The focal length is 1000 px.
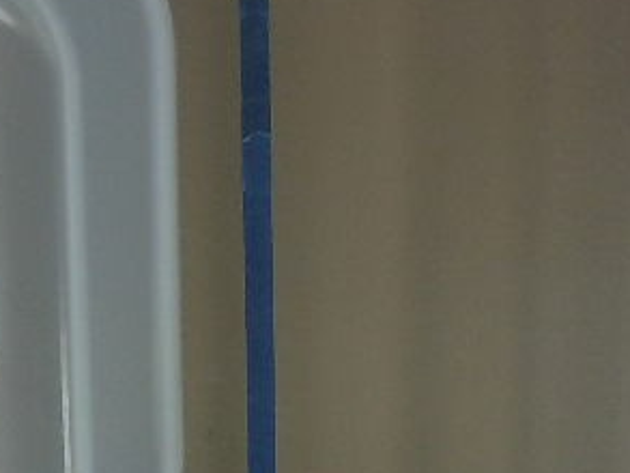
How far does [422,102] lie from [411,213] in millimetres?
38

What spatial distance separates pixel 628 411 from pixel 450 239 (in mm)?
92

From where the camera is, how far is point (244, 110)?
349mm

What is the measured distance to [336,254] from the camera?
0.352 m

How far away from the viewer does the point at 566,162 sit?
13.98 inches

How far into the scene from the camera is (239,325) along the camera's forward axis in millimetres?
351

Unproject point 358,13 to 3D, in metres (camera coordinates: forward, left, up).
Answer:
(0.349, -0.015, 0.075)

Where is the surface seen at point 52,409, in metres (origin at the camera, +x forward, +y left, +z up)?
(0.349, 0.093, -0.061)

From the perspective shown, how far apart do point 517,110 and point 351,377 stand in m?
0.109

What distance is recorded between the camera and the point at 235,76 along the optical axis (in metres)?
0.348

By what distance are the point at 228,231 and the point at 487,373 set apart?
0.345ft

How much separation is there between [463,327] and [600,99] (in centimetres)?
9.2

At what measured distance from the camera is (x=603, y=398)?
1.180ft

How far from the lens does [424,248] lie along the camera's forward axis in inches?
13.93

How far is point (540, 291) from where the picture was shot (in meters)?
0.357

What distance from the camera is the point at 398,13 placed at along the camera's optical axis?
13.78 inches

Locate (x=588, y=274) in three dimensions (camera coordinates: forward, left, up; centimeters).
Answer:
(35.7, -9.7, -1.4)

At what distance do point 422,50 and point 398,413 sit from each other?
0.417 ft
